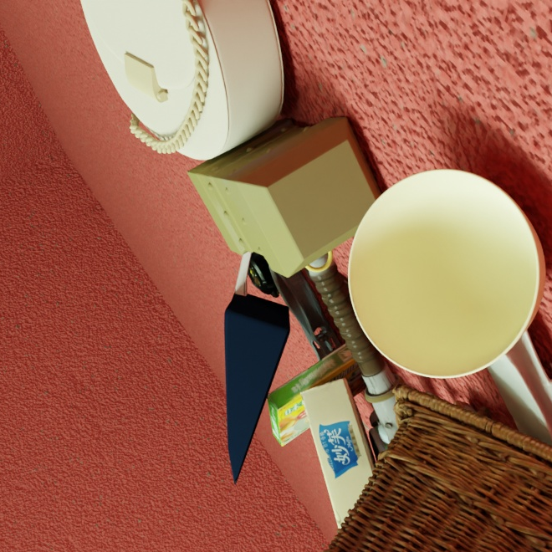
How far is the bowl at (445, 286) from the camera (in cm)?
46.4
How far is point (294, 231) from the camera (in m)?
0.654
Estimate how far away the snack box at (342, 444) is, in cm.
88.5
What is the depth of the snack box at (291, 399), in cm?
92.9
